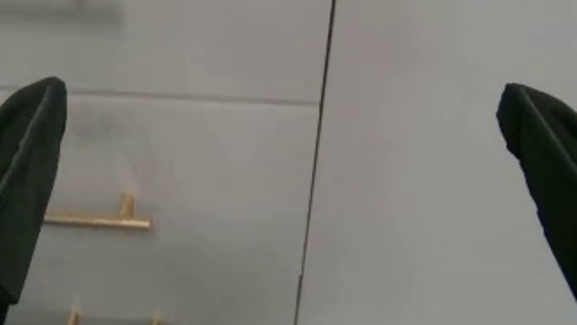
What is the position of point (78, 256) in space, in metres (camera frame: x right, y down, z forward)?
(-0.206, 0.092, 0.555)

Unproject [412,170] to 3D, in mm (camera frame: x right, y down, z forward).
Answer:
(93, 5, 450)

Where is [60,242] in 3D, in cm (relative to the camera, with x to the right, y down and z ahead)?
(-21.6, 7.6, 53.6)

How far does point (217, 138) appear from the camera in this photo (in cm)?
42.4

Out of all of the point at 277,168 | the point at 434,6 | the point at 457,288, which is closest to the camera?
the point at 434,6

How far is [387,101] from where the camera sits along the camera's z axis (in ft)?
1.292

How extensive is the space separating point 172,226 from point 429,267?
24.3 cm

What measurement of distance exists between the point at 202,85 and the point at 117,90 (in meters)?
0.060

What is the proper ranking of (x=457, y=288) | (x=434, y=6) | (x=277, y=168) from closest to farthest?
(x=434, y=6)
(x=277, y=168)
(x=457, y=288)

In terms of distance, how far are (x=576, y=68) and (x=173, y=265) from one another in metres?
0.388

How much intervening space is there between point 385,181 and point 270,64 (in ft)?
0.485

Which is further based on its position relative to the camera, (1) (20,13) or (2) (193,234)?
(2) (193,234)

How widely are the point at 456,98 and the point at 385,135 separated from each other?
0.056 metres

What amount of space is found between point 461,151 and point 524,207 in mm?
95

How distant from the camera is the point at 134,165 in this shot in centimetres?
44.9

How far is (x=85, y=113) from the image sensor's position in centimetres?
40.7

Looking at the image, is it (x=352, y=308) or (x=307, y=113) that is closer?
(x=307, y=113)

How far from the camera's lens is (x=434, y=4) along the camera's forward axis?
0.331 metres

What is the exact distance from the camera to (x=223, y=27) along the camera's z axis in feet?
1.138

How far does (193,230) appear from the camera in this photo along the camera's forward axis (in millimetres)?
517

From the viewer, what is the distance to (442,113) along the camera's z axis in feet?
1.318

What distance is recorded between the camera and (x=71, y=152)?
0.439m
